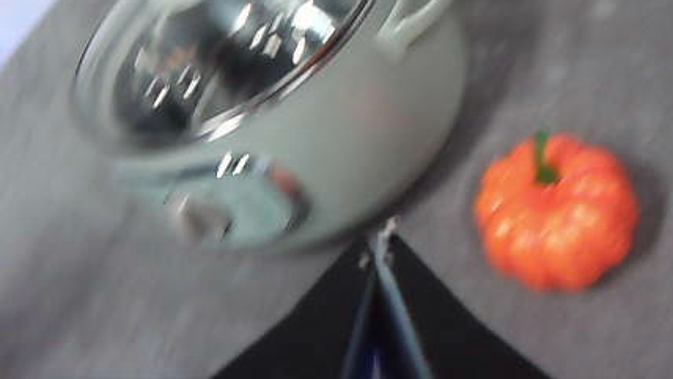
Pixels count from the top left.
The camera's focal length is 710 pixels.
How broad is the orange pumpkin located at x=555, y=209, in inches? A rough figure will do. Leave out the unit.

3

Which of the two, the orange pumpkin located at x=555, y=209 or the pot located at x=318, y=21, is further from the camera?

pot

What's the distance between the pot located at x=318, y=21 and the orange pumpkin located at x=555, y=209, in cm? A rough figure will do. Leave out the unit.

27

